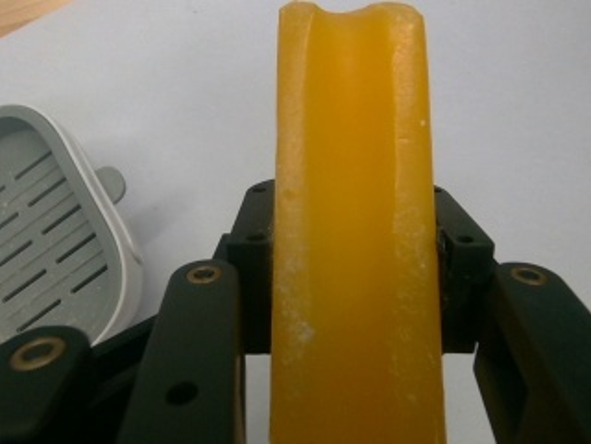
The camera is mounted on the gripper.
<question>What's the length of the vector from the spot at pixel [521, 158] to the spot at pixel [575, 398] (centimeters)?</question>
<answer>23.8 centimetres</answer>
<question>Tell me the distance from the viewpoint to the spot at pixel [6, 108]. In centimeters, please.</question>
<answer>19.8 centimetres</answer>
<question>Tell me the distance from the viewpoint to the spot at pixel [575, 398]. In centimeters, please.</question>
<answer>4.8 centimetres</answer>
